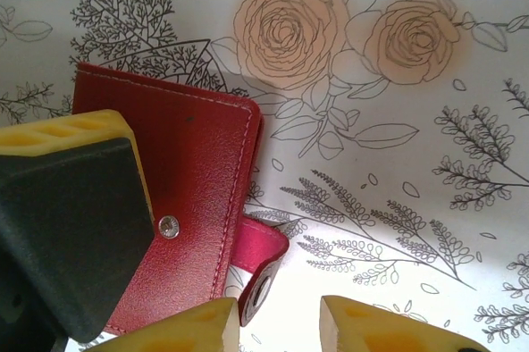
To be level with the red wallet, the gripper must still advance 48 millimeters.
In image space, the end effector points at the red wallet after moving up.
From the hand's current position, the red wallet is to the left.
